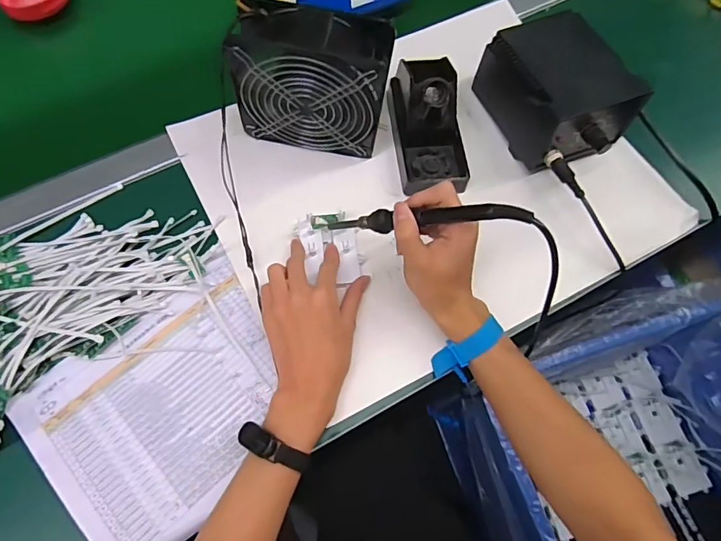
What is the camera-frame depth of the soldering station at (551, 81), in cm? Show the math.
Edges: (497, 32), (610, 148)
Actual size parallel to the image plane ≈ 18.6 cm
Apparent size = √((610 − 497)² + (148 − 32)²) = 162 px
Focal length ≈ 470 px
Distance = focal length × actual size / apparent size = 470 × 18.6 / 162 = 54.0 cm
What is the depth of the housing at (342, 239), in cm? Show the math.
Edges: (340, 211), (340, 286)
Actual size parallel to the image plane ≈ 7.8 cm
Apparent size = 286 − 211 = 75 px
Distance = focal length × actual size / apparent size = 470 × 7.8 / 75 = 48.9 cm
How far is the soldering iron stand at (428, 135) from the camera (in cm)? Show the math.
Edges: (417, 60), (434, 185)
Actual size parallel to the image plane ≈ 14.3 cm
Apparent size = √((434 − 417)² + (185 − 60)²) = 126 px
Distance = focal length × actual size / apparent size = 470 × 14.3 / 126 = 53.3 cm
